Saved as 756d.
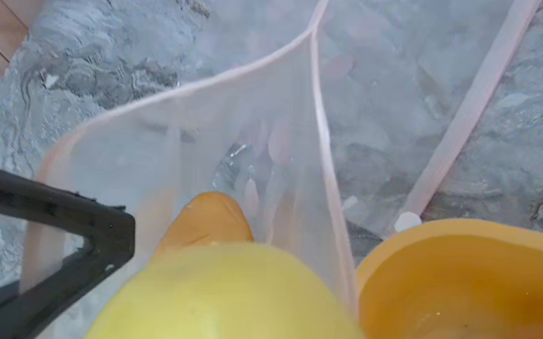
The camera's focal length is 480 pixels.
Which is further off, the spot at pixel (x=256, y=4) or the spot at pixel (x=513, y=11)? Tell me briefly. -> The spot at pixel (x=256, y=4) is the farther one.
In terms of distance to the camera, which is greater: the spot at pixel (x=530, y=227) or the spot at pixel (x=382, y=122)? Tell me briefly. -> The spot at pixel (x=382, y=122), by depth.
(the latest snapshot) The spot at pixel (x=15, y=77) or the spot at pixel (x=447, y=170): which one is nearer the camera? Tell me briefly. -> Pretty sure it's the spot at pixel (x=447, y=170).
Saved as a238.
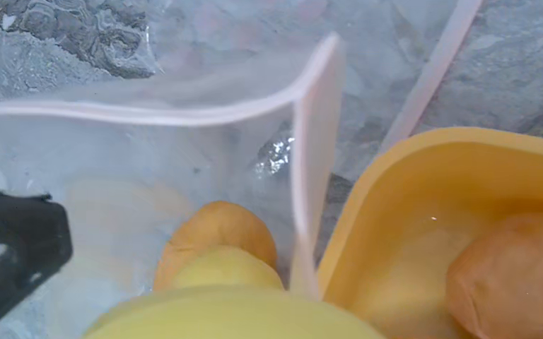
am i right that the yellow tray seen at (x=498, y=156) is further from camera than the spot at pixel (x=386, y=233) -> no
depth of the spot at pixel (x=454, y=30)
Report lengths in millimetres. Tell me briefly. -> Around 354 mm.
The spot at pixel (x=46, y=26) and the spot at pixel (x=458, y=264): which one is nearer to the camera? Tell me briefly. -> The spot at pixel (x=458, y=264) is closest.
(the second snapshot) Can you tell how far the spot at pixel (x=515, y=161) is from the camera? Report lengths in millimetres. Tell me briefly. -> 249 mm, roughly.
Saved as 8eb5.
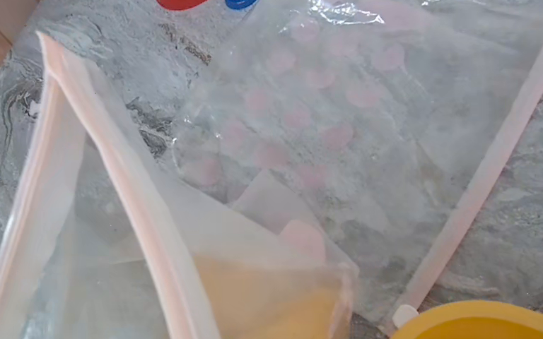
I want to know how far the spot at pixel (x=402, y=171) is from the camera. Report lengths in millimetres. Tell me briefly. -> Roughly 368 mm from the viewpoint.
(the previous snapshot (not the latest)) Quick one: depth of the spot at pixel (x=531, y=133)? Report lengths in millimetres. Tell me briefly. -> I'd say 316 mm.
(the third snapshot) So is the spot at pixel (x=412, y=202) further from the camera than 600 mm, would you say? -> no
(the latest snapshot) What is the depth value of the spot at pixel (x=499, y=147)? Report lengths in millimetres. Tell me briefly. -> Roughly 359 mm.
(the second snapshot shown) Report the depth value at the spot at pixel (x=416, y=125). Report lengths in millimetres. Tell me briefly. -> The depth is 337 mm.
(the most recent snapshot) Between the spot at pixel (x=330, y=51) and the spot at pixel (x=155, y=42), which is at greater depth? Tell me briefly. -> My answer is the spot at pixel (x=155, y=42).
